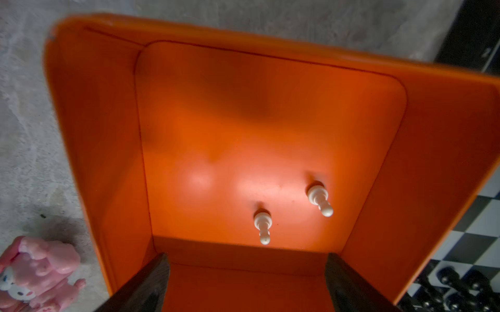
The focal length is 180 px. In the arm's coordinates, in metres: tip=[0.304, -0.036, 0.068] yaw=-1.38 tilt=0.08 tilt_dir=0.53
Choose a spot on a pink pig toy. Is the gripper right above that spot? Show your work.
Pink pig toy: pixel (39, 263)
Going straight down, the gripper lands at: (246, 196)
Error right in the picture ≈ -0.168 m
Error up in the picture ≈ -0.043 m
Picture right, in the arm's axes = (cos(yaw), sin(yaw)) = (cos(-1.38), sin(-1.38)) = (0.190, -0.982)
Picture up, in the arm's axes = (-sin(yaw), cos(yaw)) = (0.982, 0.190)
Move = error right × picture right + error up × picture up = -0.168 × (0.190, -0.982) + (-0.043) × (0.982, 0.190) = (-0.074, 0.157) m
Target = tip + move = (0.304, -0.036) + (-0.074, 0.157) = (0.230, 0.121) m
Distance to move = √((-0.074)² + 0.157²) = 0.174 m
Lined up (within 0.02 m)? 0.174 ≥ 0.02, so no
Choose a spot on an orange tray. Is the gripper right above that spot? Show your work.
Orange tray: pixel (205, 119)
Going straight down, the gripper lands at: (246, 196)
Error right in the picture ≈ -0.028 m
Error up in the picture ≈ 0.060 m
Picture right, in the arm's axes = (cos(yaw), sin(yaw)) = (cos(-1.38), sin(-1.38)) = (0.190, -0.982)
Picture up, in the arm's axes = (-sin(yaw), cos(yaw)) = (0.982, 0.190)
Move = error right × picture right + error up × picture up = -0.028 × (0.190, -0.982) + 0.060 × (0.982, 0.190) = (0.054, 0.039) m
Target = tip + move = (0.304, -0.036) + (0.054, 0.039) = (0.358, 0.003) m
Distance to move = √(0.054² + 0.039²) = 0.067 m
Lined up (within 0.02 m)? 0.067 ≥ 0.02, so no
